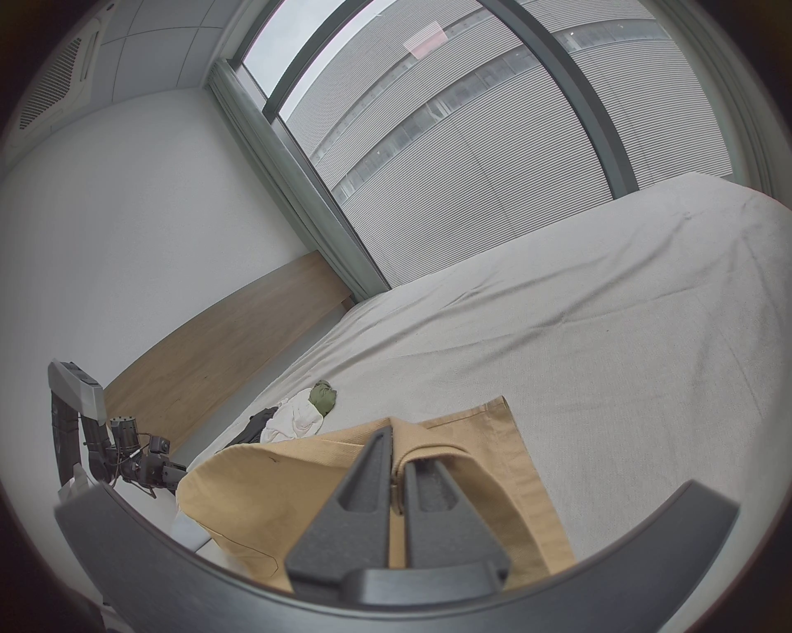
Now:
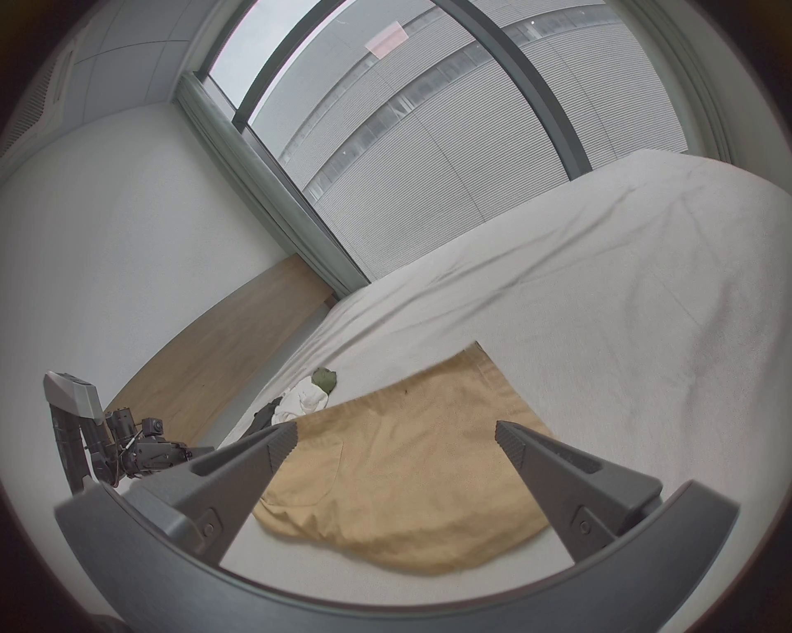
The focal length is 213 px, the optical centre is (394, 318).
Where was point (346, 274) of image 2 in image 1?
[366, 277]
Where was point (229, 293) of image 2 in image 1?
[244, 285]
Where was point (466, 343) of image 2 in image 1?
[489, 396]
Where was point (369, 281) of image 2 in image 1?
[389, 286]
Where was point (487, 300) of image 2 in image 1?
[521, 338]
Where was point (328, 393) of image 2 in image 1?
[323, 416]
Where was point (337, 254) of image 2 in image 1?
[359, 256]
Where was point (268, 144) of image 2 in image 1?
[300, 138]
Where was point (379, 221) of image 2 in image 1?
[406, 225]
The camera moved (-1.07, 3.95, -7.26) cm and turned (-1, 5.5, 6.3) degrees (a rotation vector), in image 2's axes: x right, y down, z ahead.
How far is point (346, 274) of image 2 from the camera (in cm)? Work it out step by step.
Match in image 1: (366, 277)
Lens distortion: small
Corrected for the turn = (366, 277) rotated by (1, -5.5, -6.3) degrees = (340, 277)
Disparity in x = 340 - 346 = -6 px, too small to triangulate
Depth ≈ 133.1 cm
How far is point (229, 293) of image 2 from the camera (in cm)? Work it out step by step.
Match in image 1: (244, 285)
Lens distortion: too large to triangulate
Depth ≈ 97.8 cm
